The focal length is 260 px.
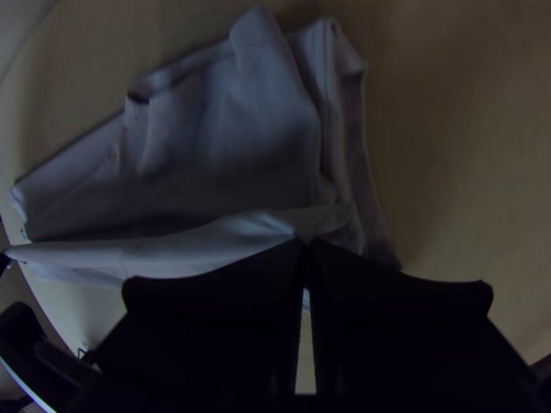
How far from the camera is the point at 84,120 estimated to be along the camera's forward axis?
0.22m

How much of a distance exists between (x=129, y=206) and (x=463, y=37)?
30.4 cm

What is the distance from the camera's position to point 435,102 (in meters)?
0.15

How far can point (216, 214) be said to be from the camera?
18.7cm

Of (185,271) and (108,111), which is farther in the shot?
(108,111)

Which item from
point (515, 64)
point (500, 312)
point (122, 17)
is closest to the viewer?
point (515, 64)

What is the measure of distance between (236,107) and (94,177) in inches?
6.74

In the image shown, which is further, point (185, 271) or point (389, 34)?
point (185, 271)

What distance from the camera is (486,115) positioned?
140 millimetres

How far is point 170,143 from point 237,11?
110mm

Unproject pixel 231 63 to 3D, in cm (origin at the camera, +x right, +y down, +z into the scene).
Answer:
(-3.1, -9.2, 15.2)

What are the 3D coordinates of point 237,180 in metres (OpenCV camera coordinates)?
(-0.026, -0.017, 0.179)

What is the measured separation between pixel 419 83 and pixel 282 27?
0.10m

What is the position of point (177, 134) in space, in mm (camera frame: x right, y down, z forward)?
(-72, -50, 176)

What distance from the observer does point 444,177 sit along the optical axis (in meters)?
0.17

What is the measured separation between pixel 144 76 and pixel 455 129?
0.26 meters

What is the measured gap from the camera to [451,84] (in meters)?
0.14

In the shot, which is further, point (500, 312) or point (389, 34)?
point (500, 312)

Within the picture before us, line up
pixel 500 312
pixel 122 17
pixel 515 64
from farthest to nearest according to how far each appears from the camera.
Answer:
1. pixel 500 312
2. pixel 122 17
3. pixel 515 64

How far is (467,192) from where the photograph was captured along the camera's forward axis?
164mm

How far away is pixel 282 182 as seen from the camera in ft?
0.56

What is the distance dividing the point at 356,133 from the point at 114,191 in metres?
0.21

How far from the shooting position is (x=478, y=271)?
0.18 m
